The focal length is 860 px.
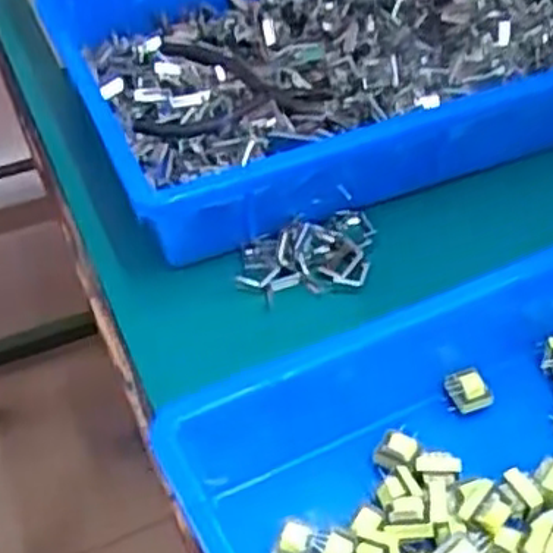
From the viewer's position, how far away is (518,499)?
14.37 inches

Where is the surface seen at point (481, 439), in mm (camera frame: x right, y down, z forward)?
(102, 81, 421)

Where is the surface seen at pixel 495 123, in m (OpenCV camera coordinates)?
(0.128, -0.089, 0.513)

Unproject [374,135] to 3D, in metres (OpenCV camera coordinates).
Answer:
(0.054, -0.077, 0.481)

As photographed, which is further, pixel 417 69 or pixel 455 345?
pixel 417 69

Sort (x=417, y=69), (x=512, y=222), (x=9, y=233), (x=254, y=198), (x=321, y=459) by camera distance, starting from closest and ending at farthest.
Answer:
(x=321, y=459)
(x=254, y=198)
(x=417, y=69)
(x=512, y=222)
(x=9, y=233)

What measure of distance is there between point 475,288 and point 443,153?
14.8 cm

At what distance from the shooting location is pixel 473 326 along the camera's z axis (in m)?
0.416

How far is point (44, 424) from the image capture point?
1.332m

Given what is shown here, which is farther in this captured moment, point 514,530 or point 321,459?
point 321,459

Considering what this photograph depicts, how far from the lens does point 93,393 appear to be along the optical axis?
134.6cm

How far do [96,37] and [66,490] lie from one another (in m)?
0.863

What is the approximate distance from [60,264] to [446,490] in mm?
1143

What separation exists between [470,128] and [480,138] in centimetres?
1.4

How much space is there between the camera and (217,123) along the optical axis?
50.8 cm

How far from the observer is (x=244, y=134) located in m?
0.511

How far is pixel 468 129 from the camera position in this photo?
509mm

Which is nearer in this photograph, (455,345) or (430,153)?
(455,345)

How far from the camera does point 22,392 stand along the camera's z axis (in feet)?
4.432

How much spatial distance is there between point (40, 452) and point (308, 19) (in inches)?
36.34

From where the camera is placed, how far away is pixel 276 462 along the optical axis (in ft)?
1.308

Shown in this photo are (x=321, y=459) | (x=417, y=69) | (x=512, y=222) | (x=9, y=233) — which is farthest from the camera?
(x=9, y=233)
